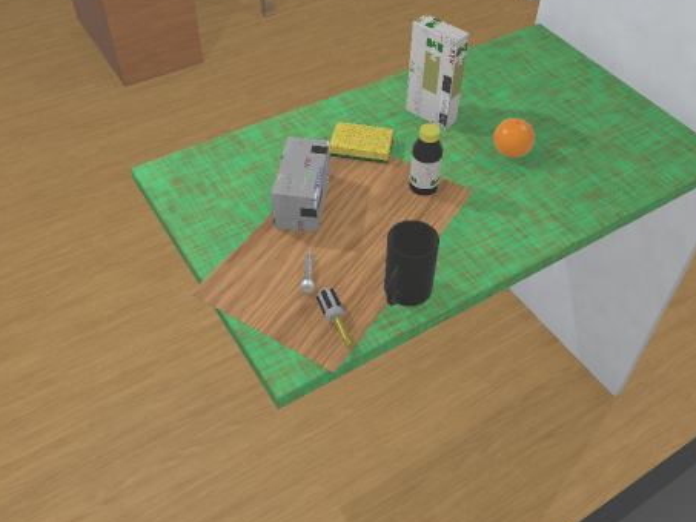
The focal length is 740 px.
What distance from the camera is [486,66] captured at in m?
1.417

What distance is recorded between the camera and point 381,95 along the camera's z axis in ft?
4.431

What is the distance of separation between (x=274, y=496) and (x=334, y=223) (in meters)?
0.792

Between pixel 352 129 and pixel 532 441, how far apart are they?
36.39 inches

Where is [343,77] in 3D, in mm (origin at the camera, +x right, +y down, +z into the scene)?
(-16, -673, 2698)

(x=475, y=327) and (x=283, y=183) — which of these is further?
(x=475, y=327)

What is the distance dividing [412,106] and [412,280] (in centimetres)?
44.0

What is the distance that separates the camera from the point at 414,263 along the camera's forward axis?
0.961 m

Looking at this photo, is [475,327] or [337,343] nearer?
[337,343]

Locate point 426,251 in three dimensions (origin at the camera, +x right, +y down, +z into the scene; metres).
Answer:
(0.110, -0.014, 1.028)

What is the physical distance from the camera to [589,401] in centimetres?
181.4

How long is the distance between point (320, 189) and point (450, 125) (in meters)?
0.324

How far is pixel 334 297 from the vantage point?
1008mm

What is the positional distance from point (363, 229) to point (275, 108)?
1.549 meters

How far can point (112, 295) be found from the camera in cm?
202.4

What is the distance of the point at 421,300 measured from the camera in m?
1.027

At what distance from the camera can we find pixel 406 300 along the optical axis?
3.348 feet

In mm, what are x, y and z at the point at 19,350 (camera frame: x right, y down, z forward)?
(-829, 226, 1906)

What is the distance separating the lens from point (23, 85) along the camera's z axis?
2.641 m

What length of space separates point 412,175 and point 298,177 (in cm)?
18.7

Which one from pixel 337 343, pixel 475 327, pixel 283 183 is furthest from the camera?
pixel 475 327

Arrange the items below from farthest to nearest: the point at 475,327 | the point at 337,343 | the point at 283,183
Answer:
1. the point at 475,327
2. the point at 283,183
3. the point at 337,343
